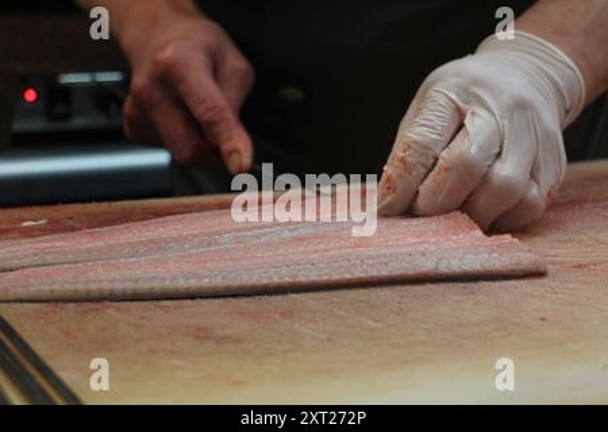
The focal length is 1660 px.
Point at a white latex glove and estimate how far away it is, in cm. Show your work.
Pixel: (487, 135)
Edges: (381, 213), (568, 60)
Apparent size = sqrt((568 - 381)^2 + (213 - 60)^2) = 242 px
Actual size: about 15.5 cm
Distance from the camera = focal length * actual size / apparent size = 1660 * 15.5 / 242 = 106.3 cm
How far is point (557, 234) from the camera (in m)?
1.072
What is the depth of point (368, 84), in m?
1.338
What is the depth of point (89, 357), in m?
0.855
